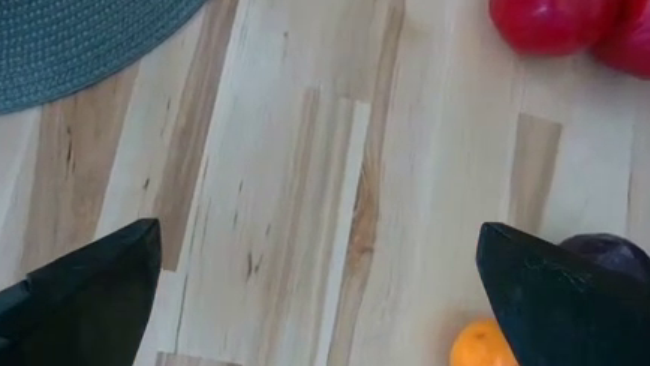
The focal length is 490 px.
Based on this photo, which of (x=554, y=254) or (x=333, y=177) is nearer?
(x=554, y=254)

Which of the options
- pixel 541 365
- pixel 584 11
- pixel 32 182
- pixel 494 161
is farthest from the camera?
pixel 494 161

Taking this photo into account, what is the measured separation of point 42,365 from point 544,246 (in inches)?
3.40

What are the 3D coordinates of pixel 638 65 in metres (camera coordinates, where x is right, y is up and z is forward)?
(0.182, 0.069, 0.292)

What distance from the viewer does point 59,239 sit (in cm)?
23.4

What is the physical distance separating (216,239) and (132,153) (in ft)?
0.21

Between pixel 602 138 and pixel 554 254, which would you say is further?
pixel 602 138

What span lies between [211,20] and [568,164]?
0.23m

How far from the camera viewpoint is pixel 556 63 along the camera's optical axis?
0.32 meters

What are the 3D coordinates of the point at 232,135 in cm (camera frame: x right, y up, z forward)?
(-5.1, 2.6, 26.1)

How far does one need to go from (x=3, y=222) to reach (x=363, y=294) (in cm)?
18.9

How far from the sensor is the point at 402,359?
27.4 centimetres

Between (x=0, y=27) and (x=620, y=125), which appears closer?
(x=0, y=27)

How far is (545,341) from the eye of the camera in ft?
0.29

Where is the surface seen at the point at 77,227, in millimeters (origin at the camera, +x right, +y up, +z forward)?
(-126, -22, 237)

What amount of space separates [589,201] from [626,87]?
83 millimetres

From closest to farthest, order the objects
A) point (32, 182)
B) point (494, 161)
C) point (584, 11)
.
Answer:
point (32, 182), point (584, 11), point (494, 161)

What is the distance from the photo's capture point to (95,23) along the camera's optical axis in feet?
0.81

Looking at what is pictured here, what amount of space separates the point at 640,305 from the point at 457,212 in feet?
0.72

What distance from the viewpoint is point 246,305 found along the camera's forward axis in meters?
0.26

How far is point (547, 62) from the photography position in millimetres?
315

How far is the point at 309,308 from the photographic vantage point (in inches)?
10.37

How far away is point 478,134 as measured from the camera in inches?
11.74
